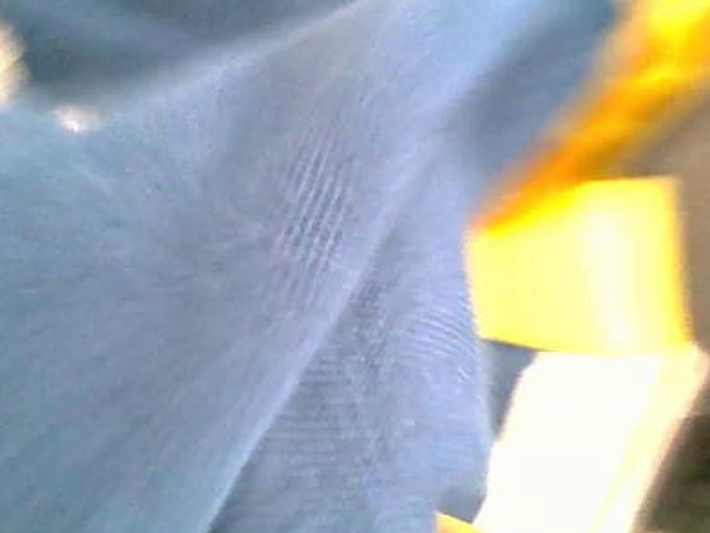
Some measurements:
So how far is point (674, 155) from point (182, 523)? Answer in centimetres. 7.3
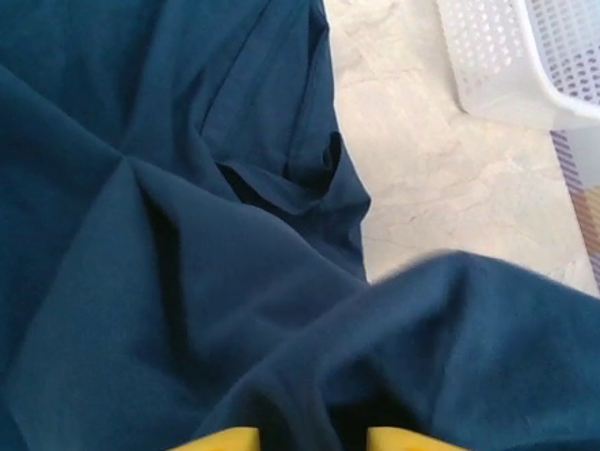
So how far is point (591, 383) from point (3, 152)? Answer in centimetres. 25.3
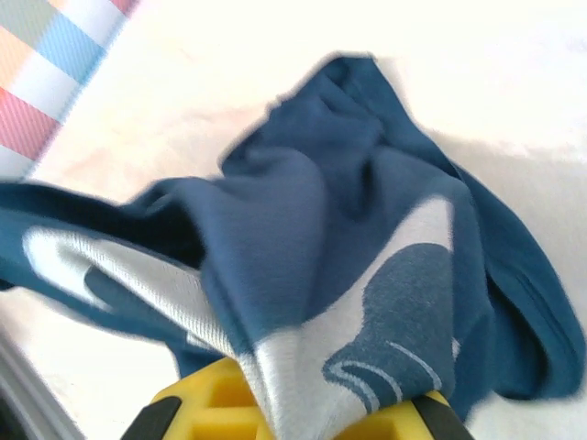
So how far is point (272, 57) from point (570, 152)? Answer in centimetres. 31.5
